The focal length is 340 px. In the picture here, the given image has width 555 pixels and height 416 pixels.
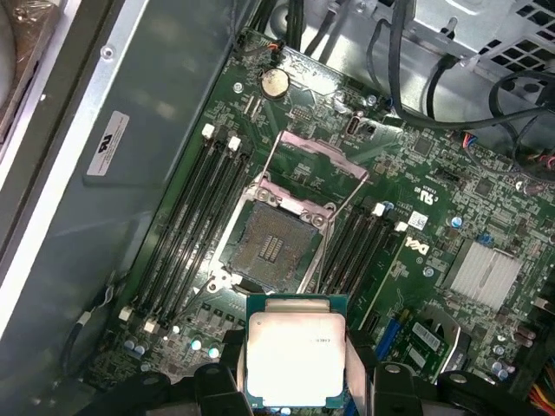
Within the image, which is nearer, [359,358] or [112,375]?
[359,358]

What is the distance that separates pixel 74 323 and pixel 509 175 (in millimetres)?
336

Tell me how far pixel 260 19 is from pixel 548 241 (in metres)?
0.293

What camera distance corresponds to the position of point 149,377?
0.103 metres

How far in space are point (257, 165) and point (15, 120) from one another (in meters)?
0.210

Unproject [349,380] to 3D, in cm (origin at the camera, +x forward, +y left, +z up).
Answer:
(13.7, -2.9, -6.8)

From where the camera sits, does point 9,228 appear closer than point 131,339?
Yes

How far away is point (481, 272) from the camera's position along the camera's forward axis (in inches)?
10.31

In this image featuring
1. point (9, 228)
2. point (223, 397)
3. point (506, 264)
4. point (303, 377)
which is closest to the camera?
point (223, 397)

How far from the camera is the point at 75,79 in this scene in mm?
112

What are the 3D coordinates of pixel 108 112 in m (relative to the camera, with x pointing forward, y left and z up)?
(0.140, 0.069, 0.041)

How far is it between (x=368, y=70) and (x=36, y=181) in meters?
0.246

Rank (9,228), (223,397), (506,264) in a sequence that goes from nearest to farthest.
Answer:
(223,397), (9,228), (506,264)

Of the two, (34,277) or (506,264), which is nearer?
(34,277)

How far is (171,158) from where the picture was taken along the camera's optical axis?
0.811 feet

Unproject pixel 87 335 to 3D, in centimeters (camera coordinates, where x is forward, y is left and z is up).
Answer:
(24.2, 13.6, -8.8)

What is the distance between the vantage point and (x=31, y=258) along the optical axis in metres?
0.117

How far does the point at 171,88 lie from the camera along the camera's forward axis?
19.0 cm

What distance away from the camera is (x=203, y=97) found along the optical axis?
0.254m

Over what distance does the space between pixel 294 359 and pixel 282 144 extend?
170 mm

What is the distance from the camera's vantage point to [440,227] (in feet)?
0.893

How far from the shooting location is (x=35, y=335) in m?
0.164

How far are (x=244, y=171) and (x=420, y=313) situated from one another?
6.66 inches
